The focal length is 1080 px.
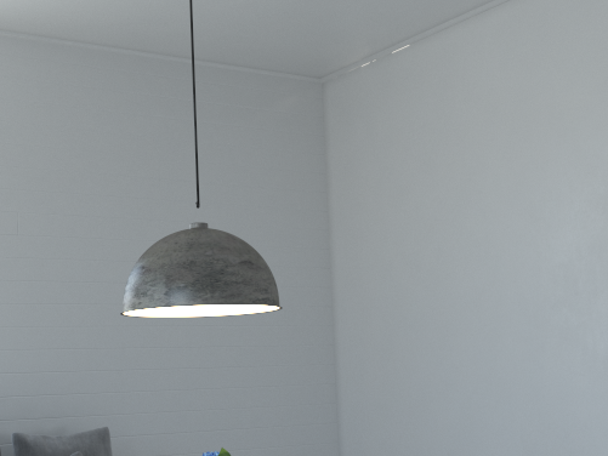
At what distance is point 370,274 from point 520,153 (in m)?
1.63

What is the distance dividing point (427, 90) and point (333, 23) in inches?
31.8

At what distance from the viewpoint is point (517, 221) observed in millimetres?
6716

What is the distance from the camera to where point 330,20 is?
23.5 ft

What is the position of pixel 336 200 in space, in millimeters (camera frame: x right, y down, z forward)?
(248, -205, 8267)

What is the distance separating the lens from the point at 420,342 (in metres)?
7.39

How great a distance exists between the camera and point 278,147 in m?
8.18

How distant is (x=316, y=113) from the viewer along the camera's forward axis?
844 centimetres

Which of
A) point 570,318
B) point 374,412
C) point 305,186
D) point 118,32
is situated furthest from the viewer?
point 305,186

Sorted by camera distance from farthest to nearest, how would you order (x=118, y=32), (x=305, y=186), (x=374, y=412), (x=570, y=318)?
(x=305, y=186), (x=374, y=412), (x=118, y=32), (x=570, y=318)

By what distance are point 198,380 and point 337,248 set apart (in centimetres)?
154

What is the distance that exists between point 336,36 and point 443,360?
2.33 m

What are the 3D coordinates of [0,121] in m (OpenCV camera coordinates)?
(-1.96, -0.68, 6.95)

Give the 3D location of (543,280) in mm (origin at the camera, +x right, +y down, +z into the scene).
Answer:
(1436, 321, 6516)

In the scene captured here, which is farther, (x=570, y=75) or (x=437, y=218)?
(x=437, y=218)

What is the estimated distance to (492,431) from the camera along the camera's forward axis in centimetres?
678

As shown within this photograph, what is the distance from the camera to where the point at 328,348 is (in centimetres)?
817

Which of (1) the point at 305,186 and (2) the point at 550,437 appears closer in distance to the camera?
(2) the point at 550,437

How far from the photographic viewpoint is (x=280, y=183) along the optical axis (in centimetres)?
815

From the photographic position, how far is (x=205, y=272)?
3725 mm

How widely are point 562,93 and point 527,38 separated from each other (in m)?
0.48

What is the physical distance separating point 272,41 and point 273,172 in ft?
3.44

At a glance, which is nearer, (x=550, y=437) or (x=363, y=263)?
(x=550, y=437)
